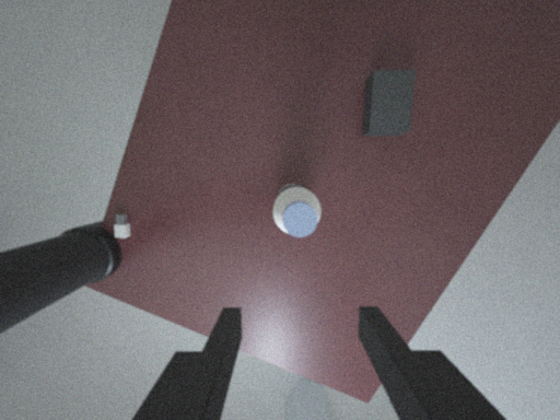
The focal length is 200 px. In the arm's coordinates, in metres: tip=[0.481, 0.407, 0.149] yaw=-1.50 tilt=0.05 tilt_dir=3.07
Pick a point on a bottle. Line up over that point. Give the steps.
Bottle: pixel (298, 212)
Going straight down, the gripper lands at: (290, 237)
Gap right in the image ≈ 0.003 m
Gap up in the image ≈ 0.064 m
Image right, in the arm's axes = (cos(yaw), sin(yaw)) = (cos(-1.50), sin(-1.50)) = (0.071, -0.997)
Image up, in the arm's axes = (-sin(yaw), cos(yaw)) = (0.997, 0.071)
Move = gap right · image right + gap up · image up = 0.003 · (0.071, -0.997) + 0.064 · (0.997, 0.071) = (0.064, 0.002) m
Target = tip + move = (0.481, 0.407) + (0.064, 0.002) = (0.545, 0.409) m
Distance to move = √(0.064² + 0.002²) = 0.064 m
Lined up before moving (within 0.02 m)? 0.064 ≥ 0.02, so no
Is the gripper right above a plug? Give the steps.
Plug: pixel (121, 226)
Going straight down, the gripper lands at: (290, 237)
Gap right in the image ≈ -0.253 m
Gap up in the image ≈ 0.022 m
Image right, in the arm's axes = (cos(yaw), sin(yaw)) = (cos(-1.50), sin(-1.50)) = (0.071, -0.997)
Image up, in the arm's axes = (-sin(yaw), cos(yaw)) = (0.997, 0.071)
Move = gap right · image right + gap up · image up = -0.253 · (0.071, -0.997) + 0.022 · (0.997, 0.071) = (0.004, 0.254) m
Target = tip + move = (0.481, 0.407) + (0.004, 0.254) = (0.485, 0.661) m
Distance to move = √(0.004² + 0.254²) = 0.254 m
Lined up (within 0.02 m)? 0.254 ≥ 0.02, so no
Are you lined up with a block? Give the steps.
Block: pixel (388, 102)
Going straight down, the gripper lands at: (290, 237)
Gap right in the image ≈ 0.122 m
Gap up in the image ≈ 0.183 m
Image right, in the arm's axes = (cos(yaw), sin(yaw)) = (cos(-1.50), sin(-1.50)) = (0.071, -0.997)
Image up, in the arm's axes = (-sin(yaw), cos(yaw)) = (0.997, 0.071)
Move = gap right · image right + gap up · image up = 0.122 · (0.071, -0.997) + 0.183 · (0.997, 0.071) = (0.191, -0.109) m
Target = tip + move = (0.481, 0.407) + (0.191, -0.109) = (0.672, 0.298) m
Distance to move = √(0.191² + (-0.109)²) = 0.220 m
Lined up (within 0.02 m)? 0.220 ≥ 0.02, so no
